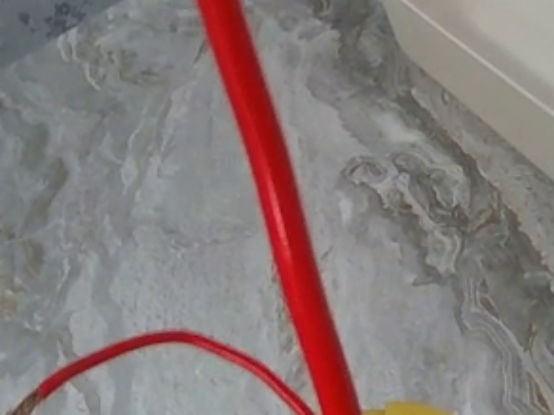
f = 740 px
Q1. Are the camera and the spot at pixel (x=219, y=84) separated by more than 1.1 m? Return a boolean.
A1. false

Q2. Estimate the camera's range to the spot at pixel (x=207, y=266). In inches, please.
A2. 17.4 in

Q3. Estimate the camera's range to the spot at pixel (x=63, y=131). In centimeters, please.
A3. 55.8 cm

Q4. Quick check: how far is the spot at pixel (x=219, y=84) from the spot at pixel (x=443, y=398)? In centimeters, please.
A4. 28.6 cm

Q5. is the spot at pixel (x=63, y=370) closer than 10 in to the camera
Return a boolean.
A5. false

